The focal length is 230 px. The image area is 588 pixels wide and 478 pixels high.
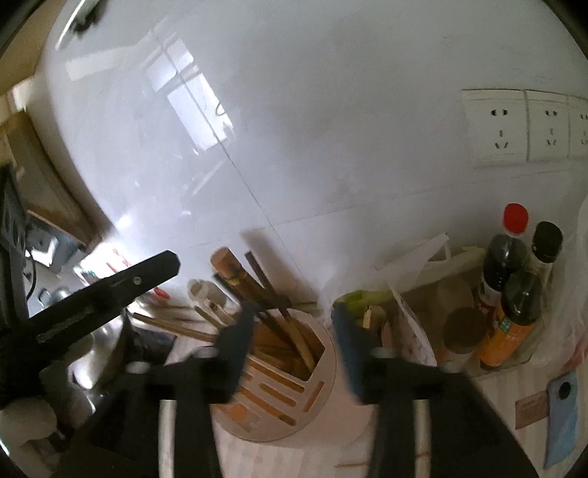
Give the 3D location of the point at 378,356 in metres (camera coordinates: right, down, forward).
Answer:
(0.031, 0.044, 0.075)

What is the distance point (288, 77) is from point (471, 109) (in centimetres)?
18.8

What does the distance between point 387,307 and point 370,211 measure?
4.96 inches

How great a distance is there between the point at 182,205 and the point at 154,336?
1.535ft

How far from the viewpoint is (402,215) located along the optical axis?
0.868 ft

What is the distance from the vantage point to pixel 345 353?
0.088 metres

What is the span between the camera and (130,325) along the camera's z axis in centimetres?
55.4

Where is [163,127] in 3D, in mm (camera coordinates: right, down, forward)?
(-170, -147, 246)

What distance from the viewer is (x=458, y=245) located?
10.50 inches

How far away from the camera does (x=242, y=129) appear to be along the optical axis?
237 mm

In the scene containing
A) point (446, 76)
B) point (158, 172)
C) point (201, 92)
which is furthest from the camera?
point (158, 172)

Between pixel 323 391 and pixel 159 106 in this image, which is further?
pixel 159 106

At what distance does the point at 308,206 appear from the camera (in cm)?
28.9

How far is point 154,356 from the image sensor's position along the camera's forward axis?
1.620 feet

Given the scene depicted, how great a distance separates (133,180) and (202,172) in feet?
0.508

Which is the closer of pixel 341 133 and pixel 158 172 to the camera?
pixel 341 133

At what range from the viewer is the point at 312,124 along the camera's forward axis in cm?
21.9

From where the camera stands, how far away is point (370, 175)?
0.243m

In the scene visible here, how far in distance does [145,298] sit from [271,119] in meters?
0.708

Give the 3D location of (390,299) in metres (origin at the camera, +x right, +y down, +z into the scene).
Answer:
(0.125, 0.077, 0.277)

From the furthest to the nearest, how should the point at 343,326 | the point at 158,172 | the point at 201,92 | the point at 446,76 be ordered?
the point at 158,172, the point at 201,92, the point at 446,76, the point at 343,326

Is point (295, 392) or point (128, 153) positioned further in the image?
point (128, 153)

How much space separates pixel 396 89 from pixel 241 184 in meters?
0.213
